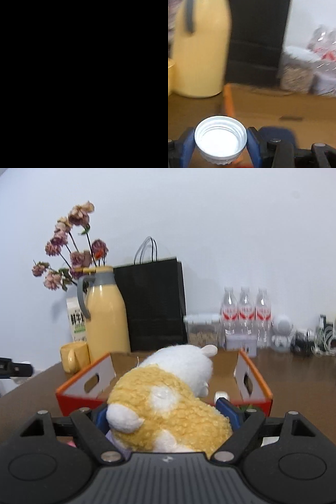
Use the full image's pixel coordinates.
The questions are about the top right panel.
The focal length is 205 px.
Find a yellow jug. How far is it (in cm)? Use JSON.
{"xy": [201, 52], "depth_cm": 45.4}
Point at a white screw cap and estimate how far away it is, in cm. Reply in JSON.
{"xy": [221, 140], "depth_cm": 13.5}
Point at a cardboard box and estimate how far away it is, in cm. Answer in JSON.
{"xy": [291, 107], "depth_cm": 43.6}
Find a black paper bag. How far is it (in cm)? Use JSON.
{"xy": [256, 30], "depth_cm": 57.2}
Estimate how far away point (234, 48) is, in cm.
59.4
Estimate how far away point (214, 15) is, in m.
0.437
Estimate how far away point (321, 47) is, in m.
0.647
